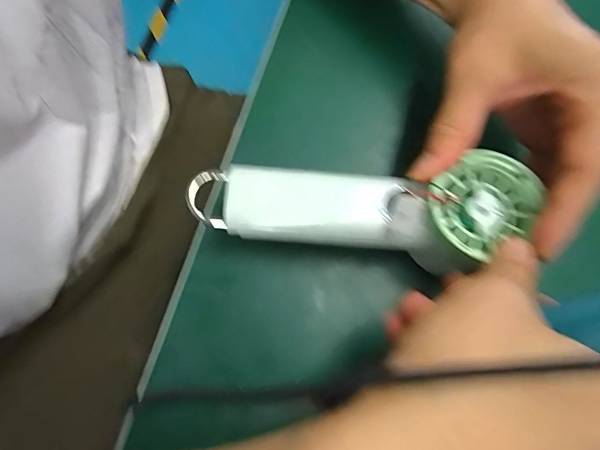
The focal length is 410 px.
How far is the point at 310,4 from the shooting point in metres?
0.352

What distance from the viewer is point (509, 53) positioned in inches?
8.39

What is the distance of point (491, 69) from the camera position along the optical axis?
0.215m

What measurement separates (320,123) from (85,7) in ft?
0.677

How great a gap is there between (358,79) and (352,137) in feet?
0.167

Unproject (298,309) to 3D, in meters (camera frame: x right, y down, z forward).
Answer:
(-0.001, 0.053, 0.263)

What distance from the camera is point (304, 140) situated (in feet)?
1.310

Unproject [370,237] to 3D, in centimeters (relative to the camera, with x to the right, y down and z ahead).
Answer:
(4.0, 0.7, 23.4)

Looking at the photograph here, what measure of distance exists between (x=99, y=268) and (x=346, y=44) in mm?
296

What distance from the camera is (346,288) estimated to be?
0.269 m

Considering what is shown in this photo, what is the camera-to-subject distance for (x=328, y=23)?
0.353m

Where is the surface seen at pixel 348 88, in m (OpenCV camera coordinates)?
(0.043, -0.121, 0.368)

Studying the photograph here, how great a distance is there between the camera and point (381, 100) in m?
0.356

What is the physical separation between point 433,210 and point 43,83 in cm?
25.3

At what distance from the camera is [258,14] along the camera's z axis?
1.303m

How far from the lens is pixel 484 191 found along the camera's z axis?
23.8cm

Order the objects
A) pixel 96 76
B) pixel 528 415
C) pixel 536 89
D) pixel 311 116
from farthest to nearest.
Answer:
pixel 311 116
pixel 96 76
pixel 536 89
pixel 528 415

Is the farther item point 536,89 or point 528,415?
point 536,89

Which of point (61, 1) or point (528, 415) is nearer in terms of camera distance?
point (528, 415)

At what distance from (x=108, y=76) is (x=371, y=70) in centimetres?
21.2

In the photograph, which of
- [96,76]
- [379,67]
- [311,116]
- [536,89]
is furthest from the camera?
[311,116]

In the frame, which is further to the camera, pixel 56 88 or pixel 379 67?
pixel 379 67

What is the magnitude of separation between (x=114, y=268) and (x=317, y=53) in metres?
0.268
